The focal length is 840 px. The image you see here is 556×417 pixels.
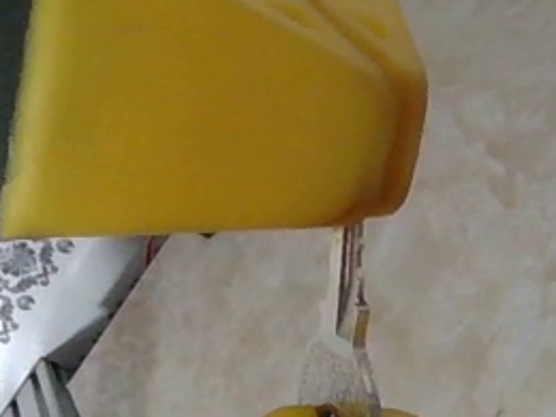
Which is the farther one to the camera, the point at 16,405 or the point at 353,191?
the point at 16,405

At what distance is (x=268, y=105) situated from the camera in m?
0.081

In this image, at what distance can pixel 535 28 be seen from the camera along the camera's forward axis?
47.4cm

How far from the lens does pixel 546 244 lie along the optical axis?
1.287ft

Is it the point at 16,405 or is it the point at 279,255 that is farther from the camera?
the point at 16,405

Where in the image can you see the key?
[349,326]

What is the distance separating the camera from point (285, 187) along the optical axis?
0.083 meters

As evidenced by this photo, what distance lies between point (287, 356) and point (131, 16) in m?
0.434

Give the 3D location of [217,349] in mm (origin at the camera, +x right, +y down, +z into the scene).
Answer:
(-39, 91, 562)

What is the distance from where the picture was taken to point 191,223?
0.084 meters

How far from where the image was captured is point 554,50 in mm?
453

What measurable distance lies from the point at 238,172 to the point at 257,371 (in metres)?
0.444

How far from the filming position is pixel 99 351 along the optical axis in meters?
0.689

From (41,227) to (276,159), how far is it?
24mm

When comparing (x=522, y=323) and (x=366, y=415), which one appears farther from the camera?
(x=522, y=323)

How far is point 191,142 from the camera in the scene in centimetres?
8.2

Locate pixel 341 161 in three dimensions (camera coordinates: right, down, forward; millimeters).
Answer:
(6, -5, 83)
